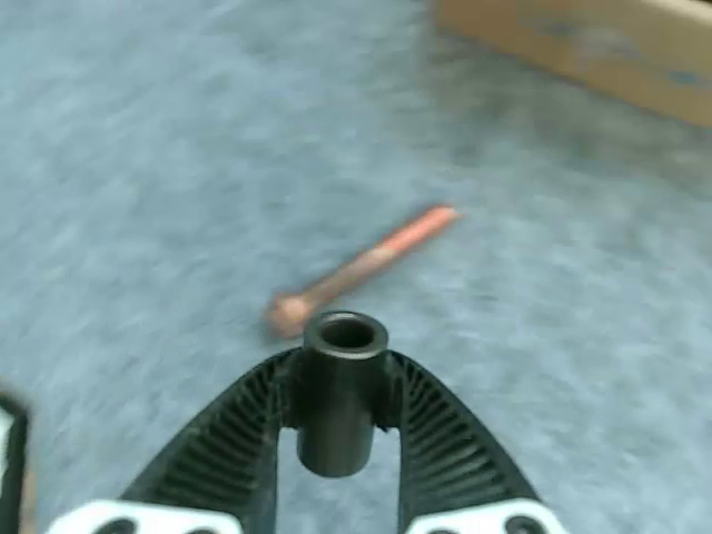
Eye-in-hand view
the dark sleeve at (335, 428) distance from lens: 0.11 m
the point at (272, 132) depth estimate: 0.19 m
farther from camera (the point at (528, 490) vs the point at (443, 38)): The point at (443, 38)
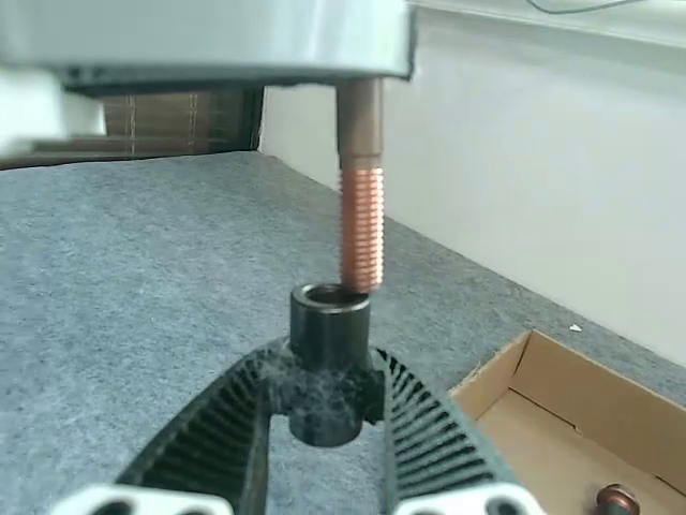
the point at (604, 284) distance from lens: 0.46 m
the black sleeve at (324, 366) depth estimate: 0.10 m
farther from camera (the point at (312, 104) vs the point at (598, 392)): The point at (312, 104)
